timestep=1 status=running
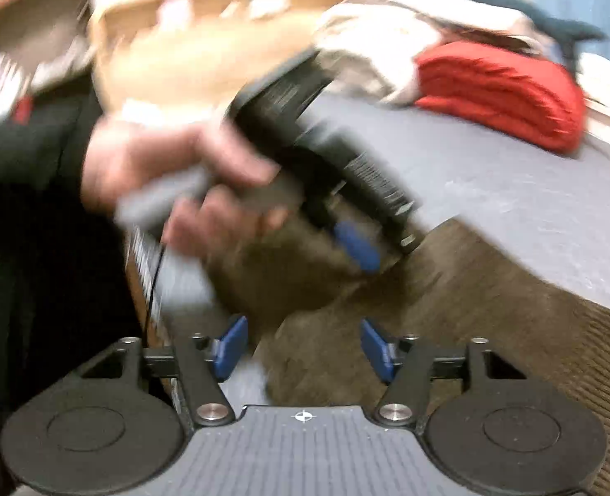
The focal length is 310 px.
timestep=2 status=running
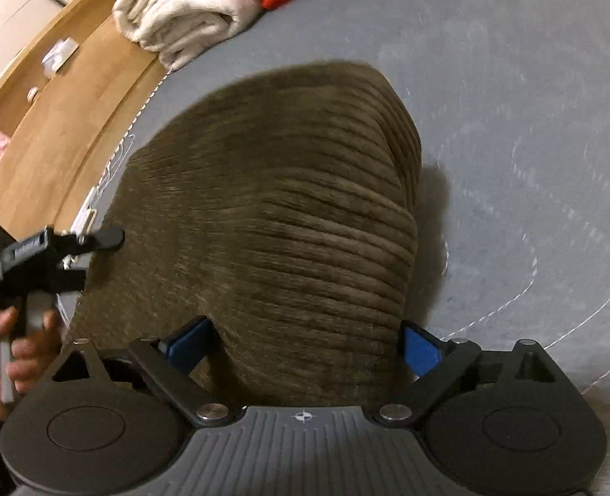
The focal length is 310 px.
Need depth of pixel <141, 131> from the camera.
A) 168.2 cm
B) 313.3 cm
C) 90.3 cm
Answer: C
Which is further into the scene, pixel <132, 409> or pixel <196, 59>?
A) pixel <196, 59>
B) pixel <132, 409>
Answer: A
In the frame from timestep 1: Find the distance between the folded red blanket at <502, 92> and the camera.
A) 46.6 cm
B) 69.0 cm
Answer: B
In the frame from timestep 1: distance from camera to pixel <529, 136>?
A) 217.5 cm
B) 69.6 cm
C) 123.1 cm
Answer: B
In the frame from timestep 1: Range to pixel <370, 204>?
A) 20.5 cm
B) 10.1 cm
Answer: A
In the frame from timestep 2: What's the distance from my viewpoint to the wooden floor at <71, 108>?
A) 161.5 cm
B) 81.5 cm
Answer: B
